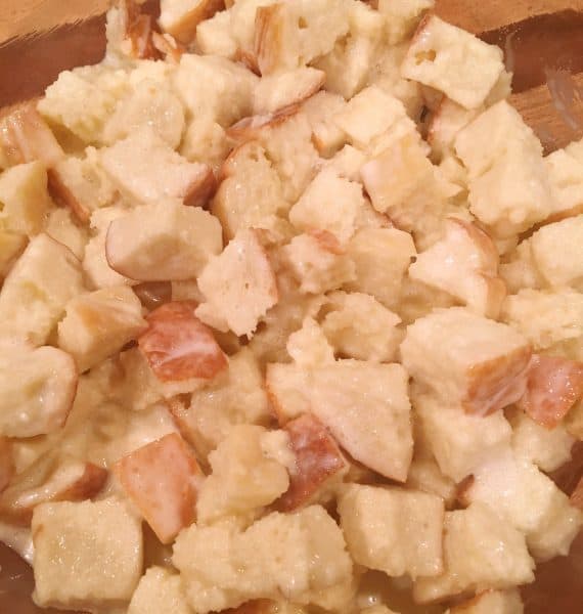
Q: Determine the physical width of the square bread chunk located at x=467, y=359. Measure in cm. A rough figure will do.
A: 2 cm
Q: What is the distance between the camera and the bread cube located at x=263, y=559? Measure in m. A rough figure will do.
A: 0.27 m
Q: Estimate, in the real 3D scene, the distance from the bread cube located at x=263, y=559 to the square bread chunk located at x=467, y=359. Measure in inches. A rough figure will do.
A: 3 in
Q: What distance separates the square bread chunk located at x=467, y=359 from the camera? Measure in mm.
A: 276 mm
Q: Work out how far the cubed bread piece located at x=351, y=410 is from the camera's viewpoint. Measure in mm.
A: 287 mm
